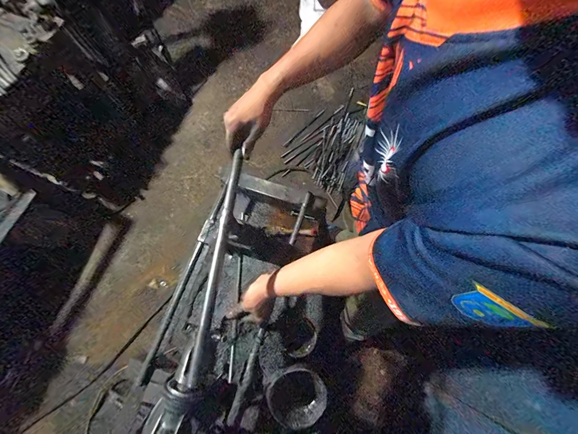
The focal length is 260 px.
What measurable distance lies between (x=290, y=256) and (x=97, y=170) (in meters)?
1.198

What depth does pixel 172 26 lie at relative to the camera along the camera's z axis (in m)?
1.682

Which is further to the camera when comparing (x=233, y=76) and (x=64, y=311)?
(x=233, y=76)

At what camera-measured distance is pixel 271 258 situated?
0.692 meters

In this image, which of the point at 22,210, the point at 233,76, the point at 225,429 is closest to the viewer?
the point at 225,429

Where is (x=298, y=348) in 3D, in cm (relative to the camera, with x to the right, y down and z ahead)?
(2.2, 29.5, 59.6)

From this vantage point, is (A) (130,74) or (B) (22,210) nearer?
(B) (22,210)

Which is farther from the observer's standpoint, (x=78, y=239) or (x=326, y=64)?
(x=78, y=239)

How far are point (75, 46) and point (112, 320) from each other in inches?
46.60

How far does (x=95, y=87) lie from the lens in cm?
123.3

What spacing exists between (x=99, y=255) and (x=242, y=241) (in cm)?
104.9

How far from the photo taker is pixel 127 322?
125.3 cm

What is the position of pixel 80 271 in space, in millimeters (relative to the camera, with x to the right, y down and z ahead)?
(-1012, 265, 1287)

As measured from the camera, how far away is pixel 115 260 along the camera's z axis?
133.0cm

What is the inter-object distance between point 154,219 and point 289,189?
99.0cm

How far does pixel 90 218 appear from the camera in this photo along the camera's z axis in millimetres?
1328

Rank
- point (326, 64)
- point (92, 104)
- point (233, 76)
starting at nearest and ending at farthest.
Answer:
point (326, 64) → point (92, 104) → point (233, 76)

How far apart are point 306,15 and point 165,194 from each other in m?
1.414

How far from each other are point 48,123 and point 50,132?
0.114ft

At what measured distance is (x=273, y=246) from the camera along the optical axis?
2.285 feet

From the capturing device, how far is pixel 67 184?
1.277 meters

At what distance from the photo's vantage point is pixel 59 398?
3.710ft

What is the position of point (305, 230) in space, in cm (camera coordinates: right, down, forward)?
(4.4, 3.7, 69.7)
